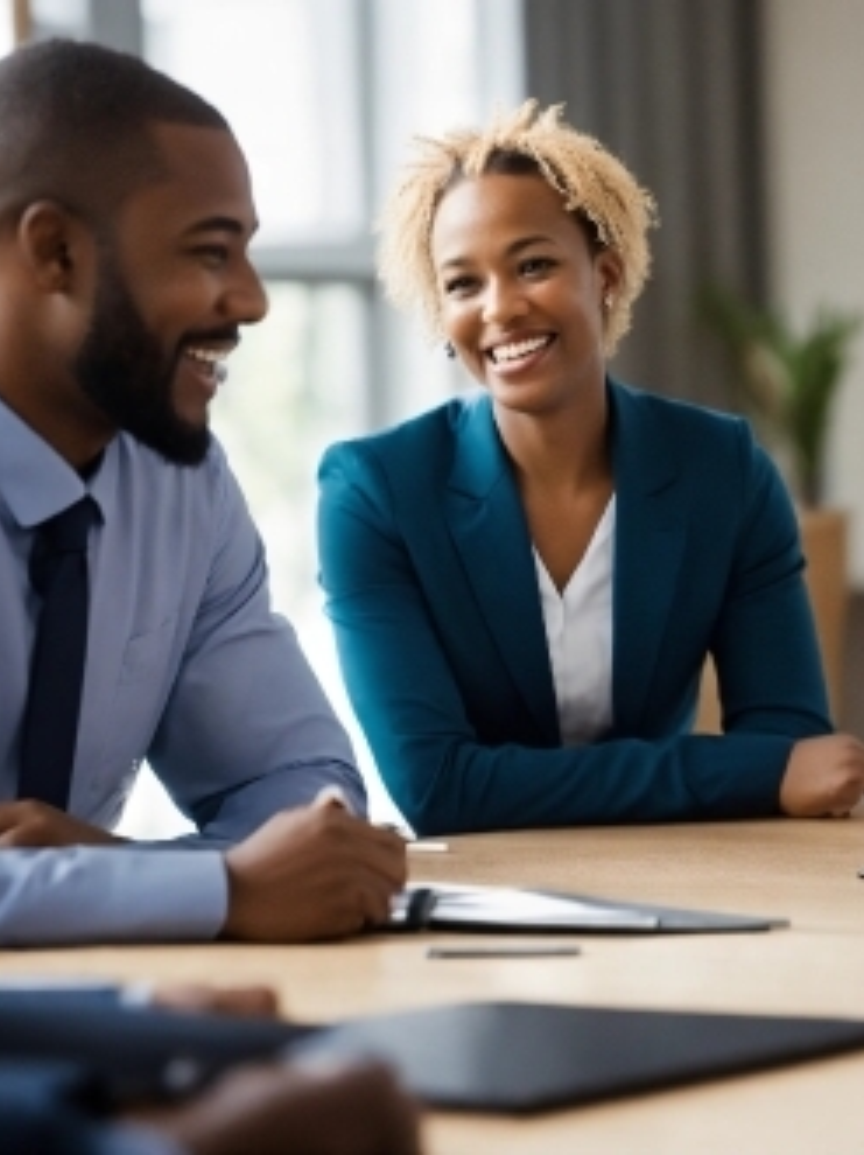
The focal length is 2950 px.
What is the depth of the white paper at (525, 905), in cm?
231.4
